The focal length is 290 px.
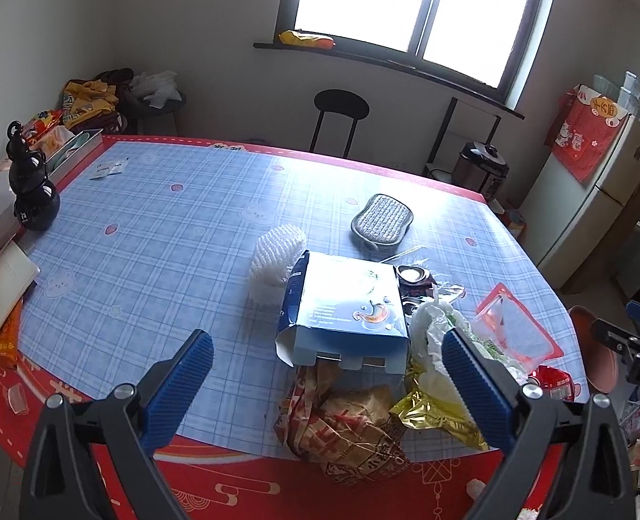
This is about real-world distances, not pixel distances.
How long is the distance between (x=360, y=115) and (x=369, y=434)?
1207mm

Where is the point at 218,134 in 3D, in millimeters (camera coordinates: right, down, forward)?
(-532, -646, 1320)

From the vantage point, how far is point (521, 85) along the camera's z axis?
45.20 inches

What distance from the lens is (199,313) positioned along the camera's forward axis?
0.342m

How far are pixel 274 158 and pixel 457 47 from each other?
4.518 feet

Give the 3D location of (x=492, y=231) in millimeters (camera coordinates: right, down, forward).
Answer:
(409, -67, 590)

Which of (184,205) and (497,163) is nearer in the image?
(184,205)

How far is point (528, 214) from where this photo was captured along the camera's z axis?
1.541 metres

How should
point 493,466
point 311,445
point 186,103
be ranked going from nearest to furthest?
point 311,445 < point 493,466 < point 186,103

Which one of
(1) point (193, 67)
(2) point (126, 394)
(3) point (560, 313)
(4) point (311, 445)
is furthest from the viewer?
(1) point (193, 67)

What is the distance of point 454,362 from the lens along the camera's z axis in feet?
0.320

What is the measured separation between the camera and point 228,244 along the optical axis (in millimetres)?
432

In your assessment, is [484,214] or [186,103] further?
[186,103]

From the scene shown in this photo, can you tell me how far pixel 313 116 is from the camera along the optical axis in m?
1.304

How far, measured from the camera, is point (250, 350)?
1.060ft

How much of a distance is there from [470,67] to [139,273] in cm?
183.8

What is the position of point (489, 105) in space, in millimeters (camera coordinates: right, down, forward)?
(961, -878, 1249)

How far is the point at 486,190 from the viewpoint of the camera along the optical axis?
123.1 centimetres

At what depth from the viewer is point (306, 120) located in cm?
131.8

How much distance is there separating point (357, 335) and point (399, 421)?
0.097 metres

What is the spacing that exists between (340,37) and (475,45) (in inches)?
31.77

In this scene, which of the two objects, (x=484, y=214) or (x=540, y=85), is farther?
(x=540, y=85)

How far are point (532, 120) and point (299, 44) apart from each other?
57.77 inches
